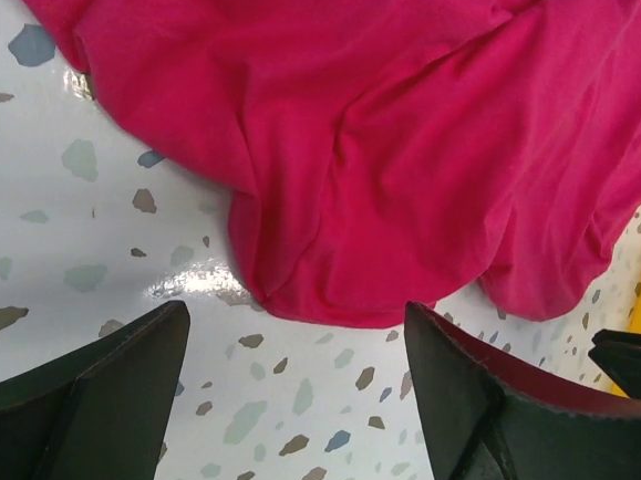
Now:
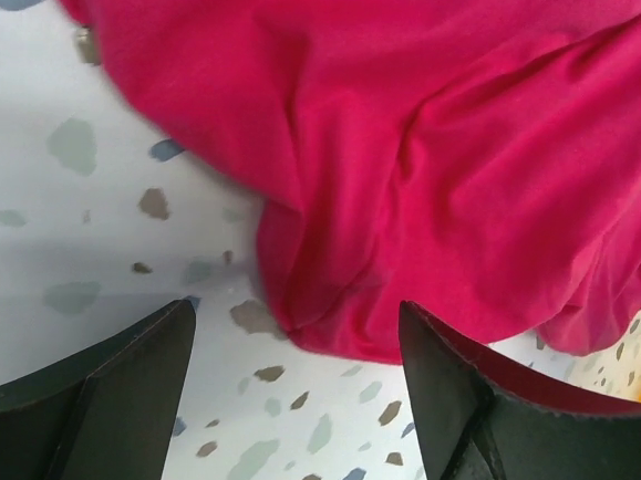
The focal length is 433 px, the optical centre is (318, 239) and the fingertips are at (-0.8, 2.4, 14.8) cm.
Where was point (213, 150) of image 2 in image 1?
[186, 156]
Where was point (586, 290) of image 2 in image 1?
[512, 250]
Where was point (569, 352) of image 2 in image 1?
[524, 316]
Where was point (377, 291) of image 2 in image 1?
[329, 261]
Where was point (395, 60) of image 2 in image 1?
[316, 75]
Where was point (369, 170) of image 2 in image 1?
[309, 162]
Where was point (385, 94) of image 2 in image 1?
[315, 102]
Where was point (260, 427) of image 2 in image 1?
[248, 389]
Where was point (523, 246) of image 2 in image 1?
[446, 213]
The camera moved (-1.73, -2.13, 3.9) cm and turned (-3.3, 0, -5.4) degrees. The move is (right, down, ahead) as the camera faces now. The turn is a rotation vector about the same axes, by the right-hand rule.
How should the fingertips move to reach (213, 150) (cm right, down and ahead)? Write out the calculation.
In image 1: (186, 156)
Lens distortion: small
Without the rotation = (186, 156) rotated by (3.3, 0, 5.4) degrees = (194, 118)
Parallax in y = 118 - 150 = -32 px
Pixels from centre = 118 - 239 = -121 px
Depth = (focal length * move down - pixels from centre * move ahead) / parallax = (433 * (-2.13) - (-121) * 3.9) / (-32) = (-922.29 - (-471.9)) / (-32) = -450.39 / (-32) = 14.1 cm
Right of the camera = (x - centre x) * depth / focal length = (213 - 318) * 14.1 / 433 = -3.4 cm
Down from the camera = (y - centre y) * depth / focal length = (150 - 239) * 14.1 / 433 = -2.9 cm
From the fingertips = (right, down, depth) - fingertips = (-3.4, -2.9, 14.1) - (-0.8, 2.4, 14.8) = (-2.6, -5.3, -0.7) cm
Is that point where the fingertips would close? no
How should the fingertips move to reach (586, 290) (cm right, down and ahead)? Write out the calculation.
In image 1: (512, 250)
Lens distortion: small
Without the rotation = (512, 250) rotated by (3.3, 0, 5.4) degrees = (511, 243)
Parallax in x = 511 - 586 = -75 px
Pixels from centre = 511 - 318 = 193 px
Depth = (focal length * move right - pixels from centre * move ahead) / parallax = (433 * (-1.73) - 193 * 3.9) / (-75) = (-749.09 - 752.7) / (-75) = -1501.79 / (-75) = 20.0 cm
Right of the camera = (x - centre x) * depth / focal length = (586 - 318) * 20.0 / 433 = 12.4 cm
Down from the camera = (y - centre y) * depth / focal length = (290 - 239) * 20.0 / 433 = 2.4 cm
From the fingertips = (right, down, depth) - fingertips = (12.4, 2.4, 20.0) - (-0.8, 2.4, 14.8) = (13.2, 0.0, 5.2) cm
Is that point where the fingertips would close? no
